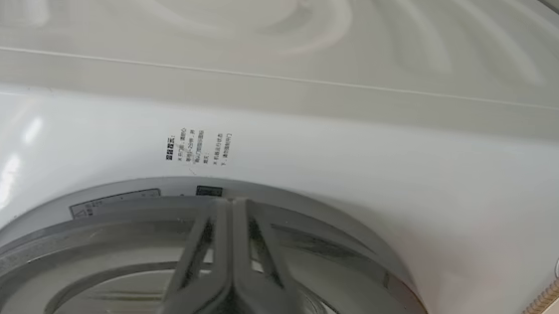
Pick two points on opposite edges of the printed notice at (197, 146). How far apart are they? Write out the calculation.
Actual size: about 5.1 cm
Edges: (165, 145), (231, 149)
Size in pixels = sqrt((231 - 165)^2 + (149 - 145)^2) = 66 px
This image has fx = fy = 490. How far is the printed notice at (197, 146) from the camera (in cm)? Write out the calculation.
Distance = focal length * actual size / size in pixels = 490 * 5.1 / 66 = 37.9 cm
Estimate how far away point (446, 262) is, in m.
0.458
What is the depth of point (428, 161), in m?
0.389
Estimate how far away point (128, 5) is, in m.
0.484
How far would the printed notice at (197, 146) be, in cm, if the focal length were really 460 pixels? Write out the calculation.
Distance = focal length * actual size / size in pixels = 460 * 5.1 / 66 = 35.5 cm
